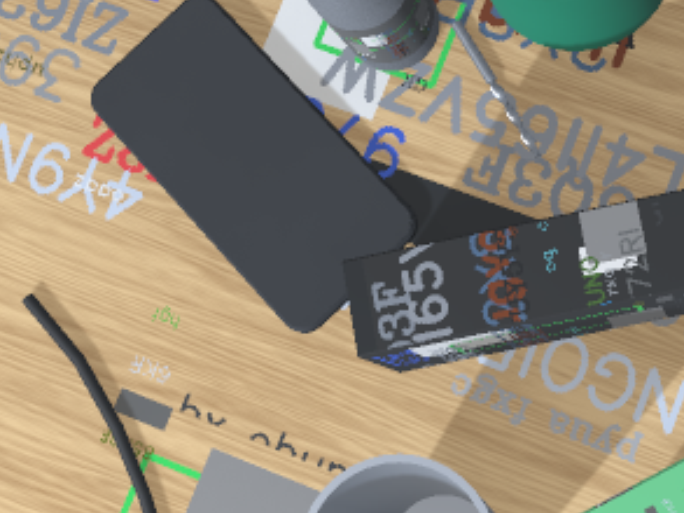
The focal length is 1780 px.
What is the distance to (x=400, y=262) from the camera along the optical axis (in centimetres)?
68.6

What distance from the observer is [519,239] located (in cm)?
67.7

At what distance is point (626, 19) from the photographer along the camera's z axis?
29.06 inches

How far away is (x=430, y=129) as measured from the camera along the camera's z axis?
2.545 feet

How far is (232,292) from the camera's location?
30.96 inches

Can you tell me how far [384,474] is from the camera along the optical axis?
0.681 metres

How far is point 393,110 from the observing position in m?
0.781

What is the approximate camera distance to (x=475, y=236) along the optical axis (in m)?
0.681

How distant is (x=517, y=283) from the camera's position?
2.214 feet
